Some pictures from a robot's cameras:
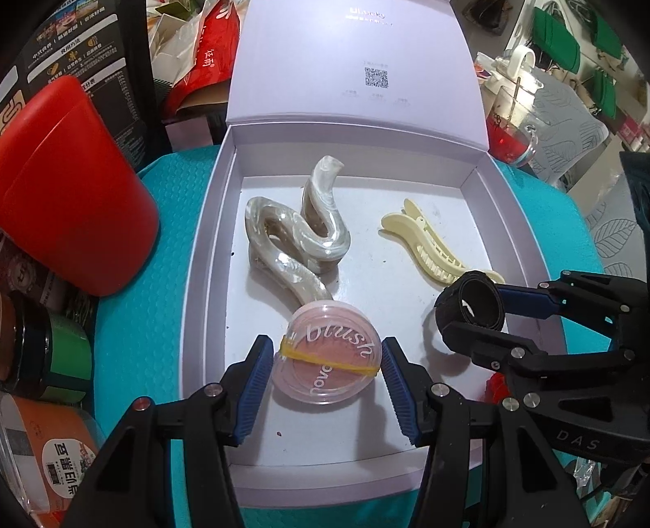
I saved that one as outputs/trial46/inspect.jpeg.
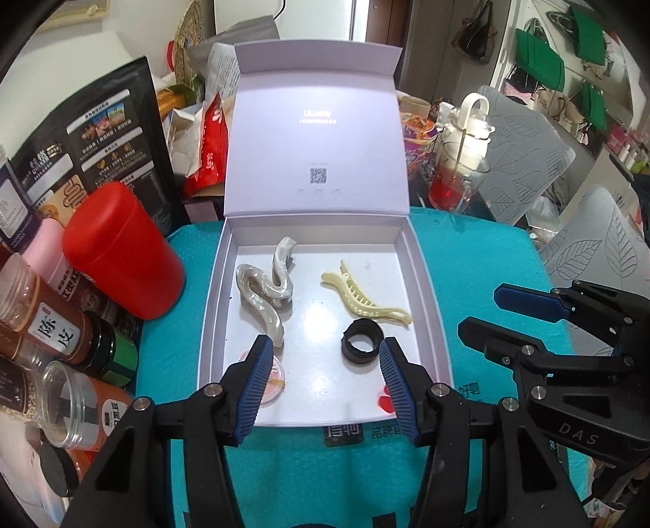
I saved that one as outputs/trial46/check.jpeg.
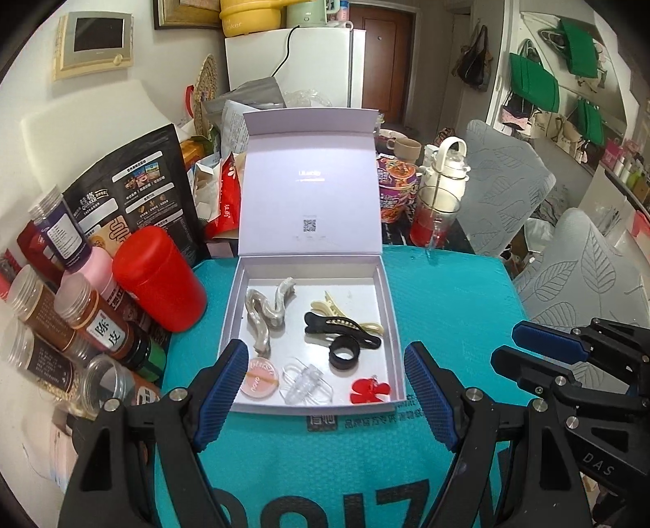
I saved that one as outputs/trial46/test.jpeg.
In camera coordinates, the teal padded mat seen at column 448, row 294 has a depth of 40.3 cm.
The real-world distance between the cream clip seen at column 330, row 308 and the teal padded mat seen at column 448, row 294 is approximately 21.1 cm.
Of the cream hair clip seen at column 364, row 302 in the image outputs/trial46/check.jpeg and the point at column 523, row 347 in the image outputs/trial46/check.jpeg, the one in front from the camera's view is the point at column 523, row 347 in the image outputs/trial46/check.jpeg.
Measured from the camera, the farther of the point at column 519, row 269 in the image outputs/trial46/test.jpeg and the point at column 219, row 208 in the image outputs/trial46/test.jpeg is the point at column 519, row 269 in the image outputs/trial46/test.jpeg.
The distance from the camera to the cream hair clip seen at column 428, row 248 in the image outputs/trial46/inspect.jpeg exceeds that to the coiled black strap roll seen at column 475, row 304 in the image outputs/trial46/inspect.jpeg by 3.2 cm.
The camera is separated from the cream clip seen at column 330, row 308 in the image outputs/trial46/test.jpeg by 37.0 cm.
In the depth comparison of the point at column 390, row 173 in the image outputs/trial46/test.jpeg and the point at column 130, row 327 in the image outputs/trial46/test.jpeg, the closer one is the point at column 130, row 327 in the image outputs/trial46/test.jpeg.
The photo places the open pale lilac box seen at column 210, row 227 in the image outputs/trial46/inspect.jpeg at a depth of 13.1 cm.
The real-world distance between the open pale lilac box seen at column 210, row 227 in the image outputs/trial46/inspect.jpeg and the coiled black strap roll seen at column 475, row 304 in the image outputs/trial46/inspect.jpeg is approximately 16.6 cm.
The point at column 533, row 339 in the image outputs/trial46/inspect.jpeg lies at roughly 13.6 cm from the camera.
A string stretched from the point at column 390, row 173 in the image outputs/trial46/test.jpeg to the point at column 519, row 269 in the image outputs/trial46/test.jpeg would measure 144.2 cm.
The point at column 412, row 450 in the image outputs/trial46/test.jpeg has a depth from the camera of 24.3 cm.
